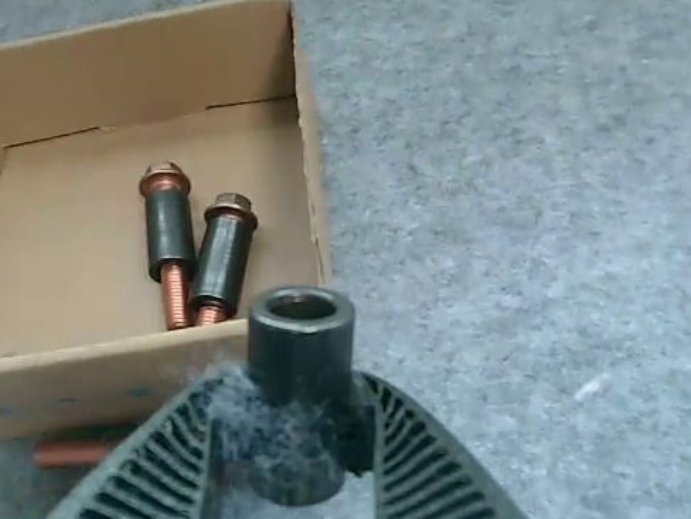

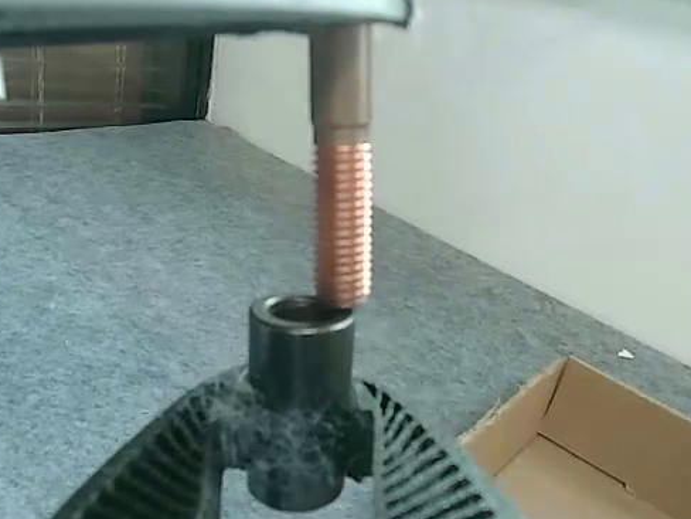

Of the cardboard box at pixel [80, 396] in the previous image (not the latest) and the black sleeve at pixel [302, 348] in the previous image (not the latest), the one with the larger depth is the cardboard box.
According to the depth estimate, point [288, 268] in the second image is 19 inches from the camera.
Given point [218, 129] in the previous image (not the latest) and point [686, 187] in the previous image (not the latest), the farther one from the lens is point [218, 129] in the previous image (not the latest).
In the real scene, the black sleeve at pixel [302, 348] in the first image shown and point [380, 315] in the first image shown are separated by 5 inches, point to point.
